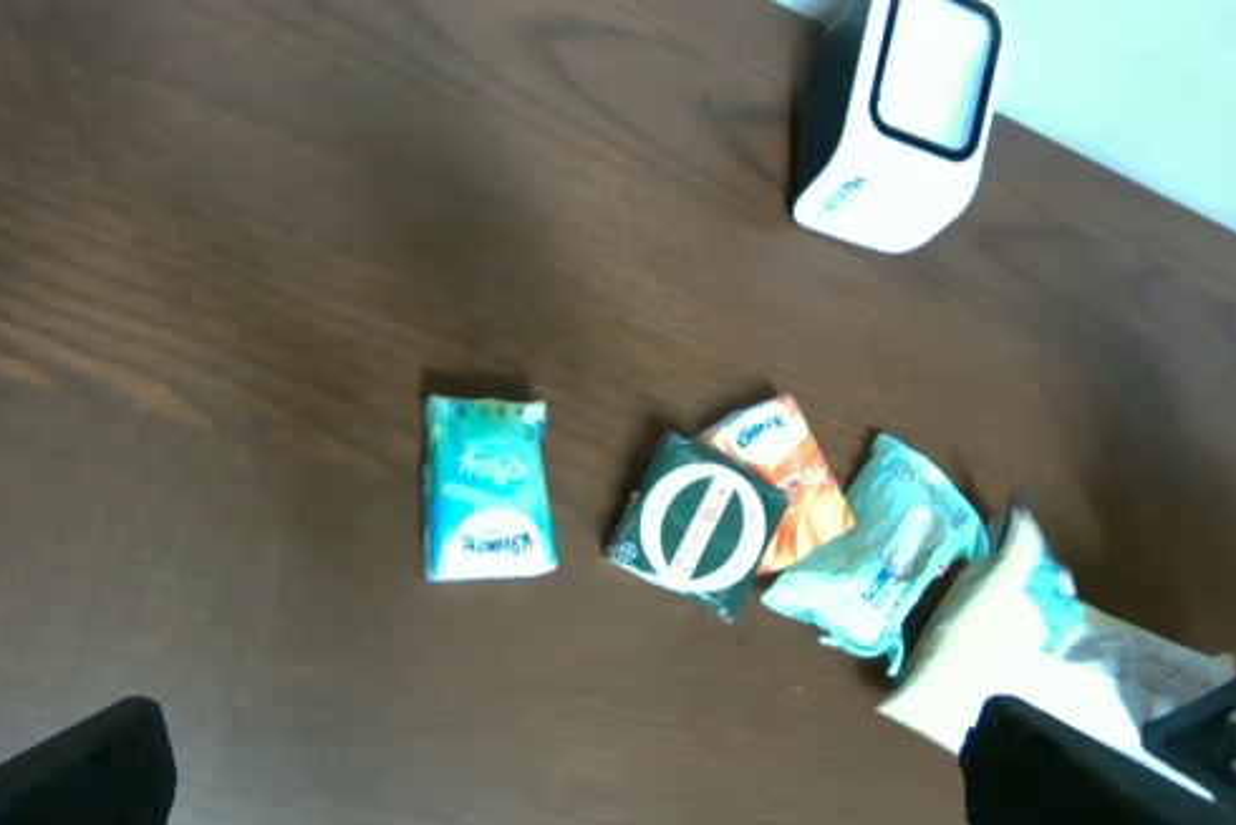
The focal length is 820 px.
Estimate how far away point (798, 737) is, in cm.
39.4
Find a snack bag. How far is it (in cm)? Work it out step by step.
Position in the image: (765, 437)
Opposite edges: (741, 413), (810, 550)
Apparent size = sqrt((810 - 741)^2 + (550 - 413)^2) = 153 px
Actual size ≈ 7.2 cm
Depth = focal length * actual size / apparent size = 820 * 7.2 / 153 = 38.6 cm
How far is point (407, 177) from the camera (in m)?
0.39
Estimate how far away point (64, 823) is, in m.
0.08
